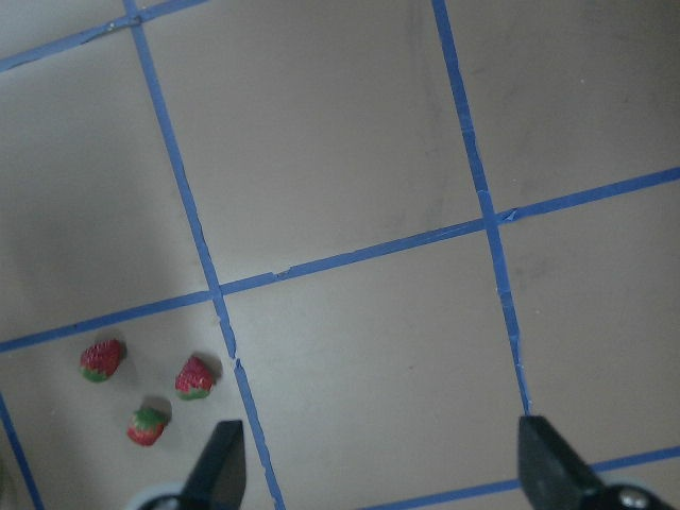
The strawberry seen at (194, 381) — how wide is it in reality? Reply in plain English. 3.0 cm
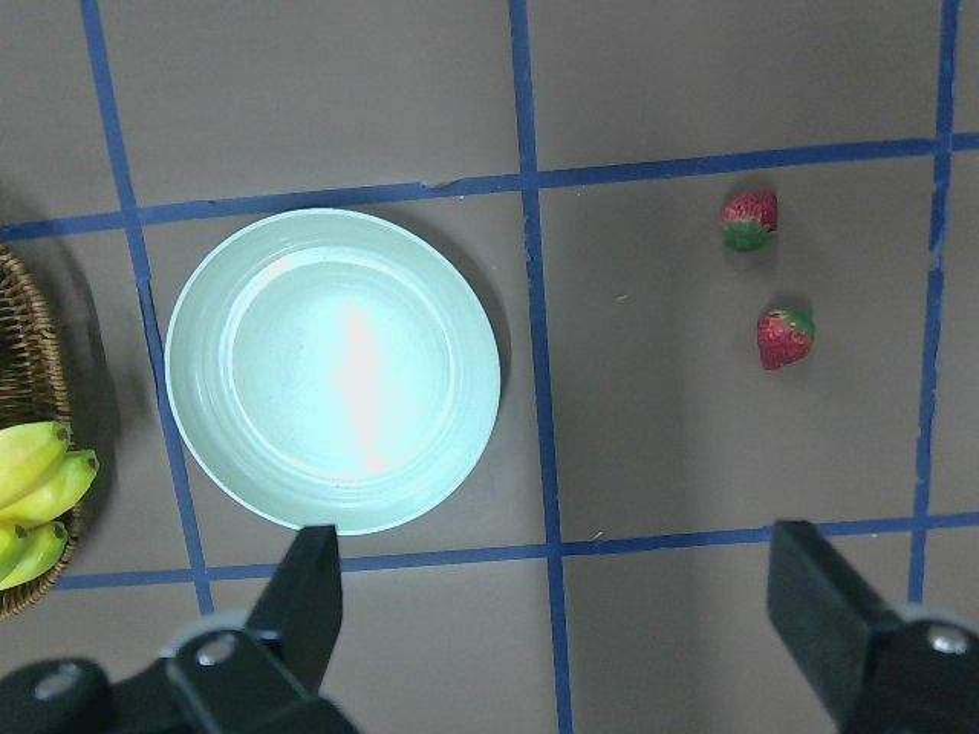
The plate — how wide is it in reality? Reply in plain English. 19.7 cm
